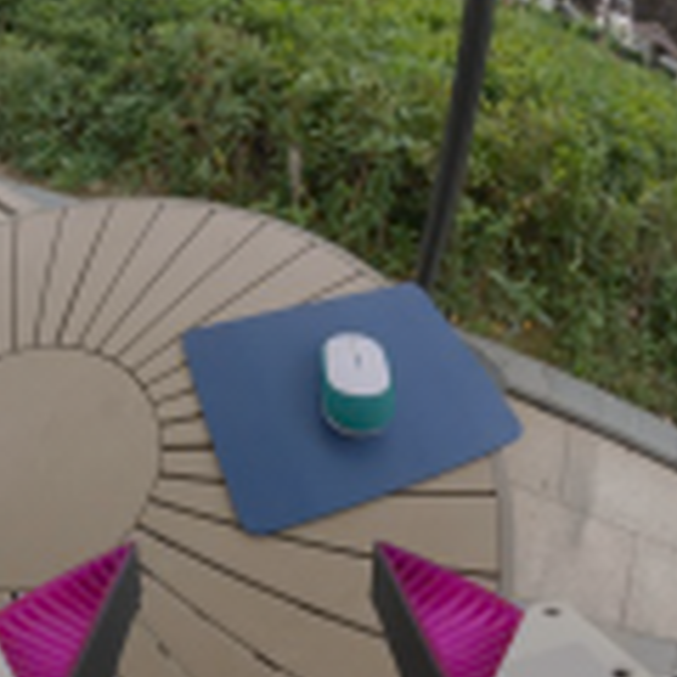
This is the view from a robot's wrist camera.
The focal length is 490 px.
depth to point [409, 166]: 4.9 ft.
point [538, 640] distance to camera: 0.3 ft.
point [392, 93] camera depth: 4.6 ft.
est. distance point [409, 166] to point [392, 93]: 0.8 ft.
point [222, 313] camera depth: 1.6 ft.
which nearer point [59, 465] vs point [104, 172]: Point [59, 465].
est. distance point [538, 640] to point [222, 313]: 1.4 ft.
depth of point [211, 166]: 5.8 ft.
